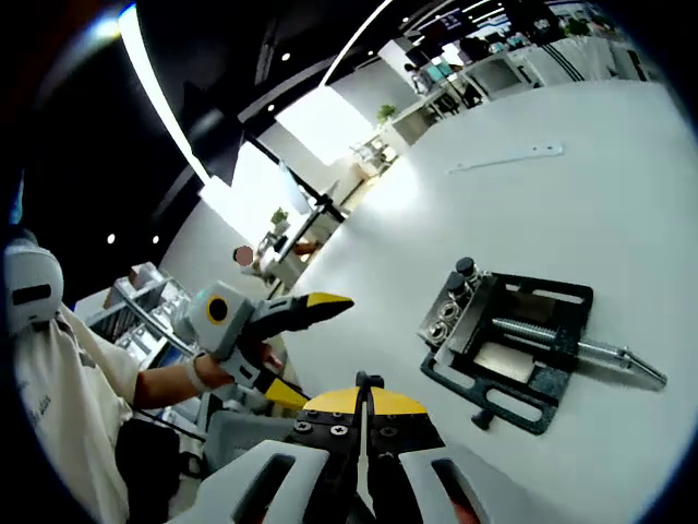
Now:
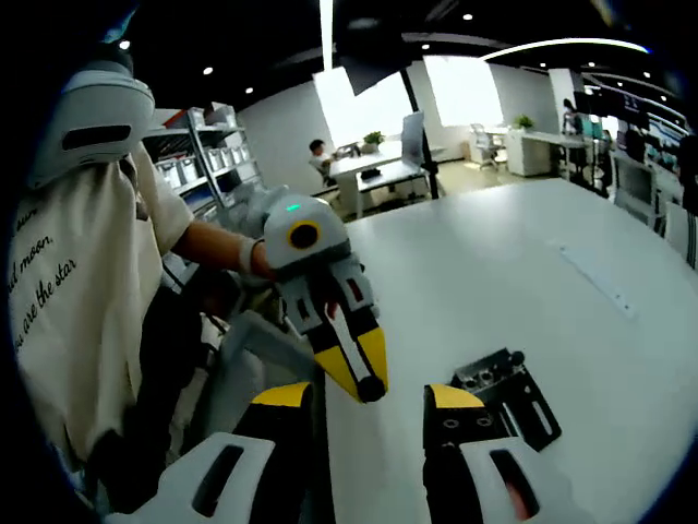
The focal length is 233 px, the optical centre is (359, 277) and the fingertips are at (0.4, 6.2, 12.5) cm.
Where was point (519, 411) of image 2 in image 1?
[522, 311]
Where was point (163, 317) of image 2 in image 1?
[133, 435]
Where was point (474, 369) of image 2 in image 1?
[434, 314]
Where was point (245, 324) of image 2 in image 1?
[220, 421]
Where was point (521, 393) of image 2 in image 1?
[510, 294]
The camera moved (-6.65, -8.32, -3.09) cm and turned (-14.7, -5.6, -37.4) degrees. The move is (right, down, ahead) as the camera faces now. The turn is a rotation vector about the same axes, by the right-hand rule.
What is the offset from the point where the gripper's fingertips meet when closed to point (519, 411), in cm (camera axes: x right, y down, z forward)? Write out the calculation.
In image 1: (522, 311)
Lens distortion: too large to triangulate
Depth ≈ 19.7 cm
Right of the camera ≈ 19.4 cm
Down from the camera ≈ 16.1 cm
Offset = (right, down, depth) - fingertips = (19.4, 16.1, 19.7) - (0.4, 6.2, 12.5) = (19.0, 9.9, 7.2) cm
Between the fingers? no
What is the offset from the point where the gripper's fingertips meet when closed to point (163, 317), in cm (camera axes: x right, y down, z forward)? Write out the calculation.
In image 1: (133, 435)
Lens distortion: too large to triangulate
Depth ≈ 19.2 cm
Right of the camera ≈ -22.4 cm
Down from the camera ≈ 4.5 cm
Offset = (right, down, depth) - fingertips = (-22.4, 4.5, 19.2) - (0.4, 6.2, 12.5) = (-22.8, -1.7, 6.7) cm
Between the fingers? no
